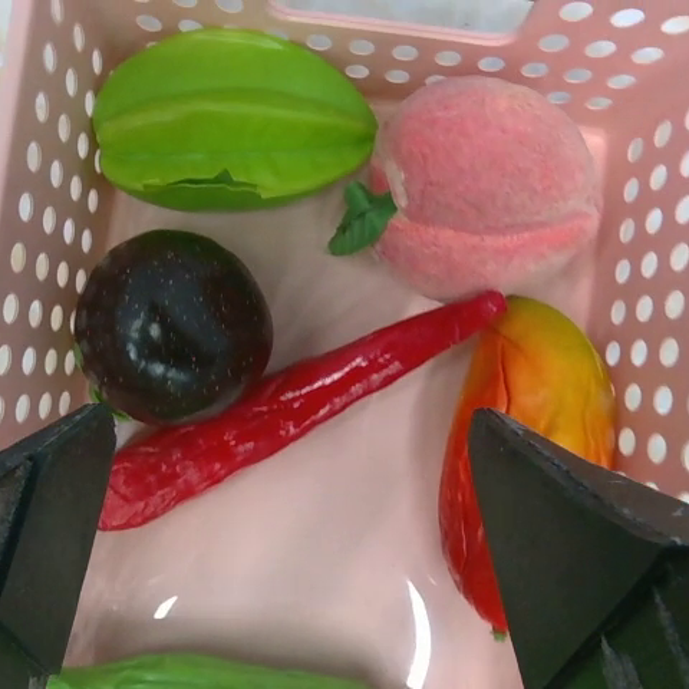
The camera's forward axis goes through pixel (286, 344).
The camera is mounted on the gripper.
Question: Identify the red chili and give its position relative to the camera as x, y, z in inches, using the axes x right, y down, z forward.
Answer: 0.2, 0.8, 8.6

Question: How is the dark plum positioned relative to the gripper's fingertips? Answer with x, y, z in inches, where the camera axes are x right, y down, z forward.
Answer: -1.4, -1.0, 1.4

